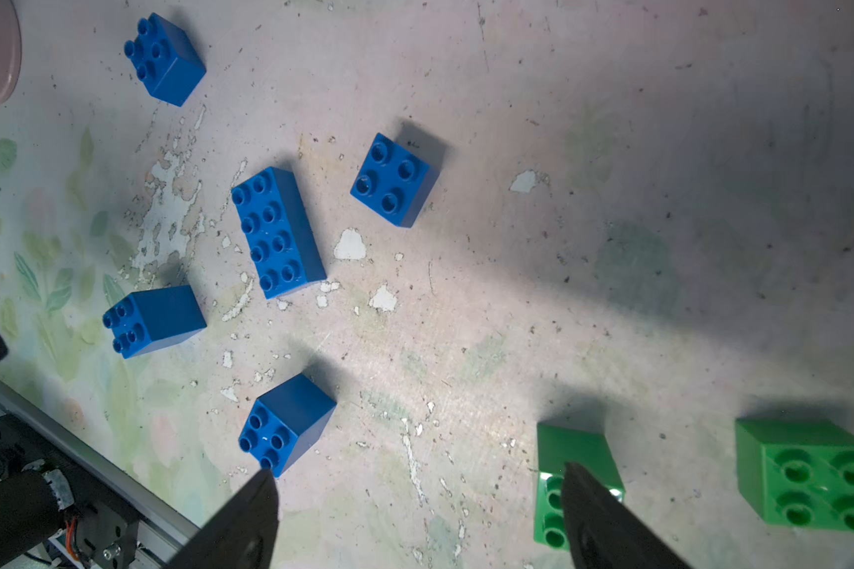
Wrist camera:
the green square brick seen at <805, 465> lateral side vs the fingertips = Right.
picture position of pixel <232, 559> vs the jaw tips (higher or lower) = Lower.
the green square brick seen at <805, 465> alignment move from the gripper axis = 146 mm to the right; 23 mm down.
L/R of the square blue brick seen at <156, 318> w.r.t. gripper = Left.
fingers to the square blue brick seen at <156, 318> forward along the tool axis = 120 mm.
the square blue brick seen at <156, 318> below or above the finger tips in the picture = Above.
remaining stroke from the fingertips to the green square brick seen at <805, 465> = 22 mm.
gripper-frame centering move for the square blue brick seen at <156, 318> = 165 mm to the left; 25 mm down.
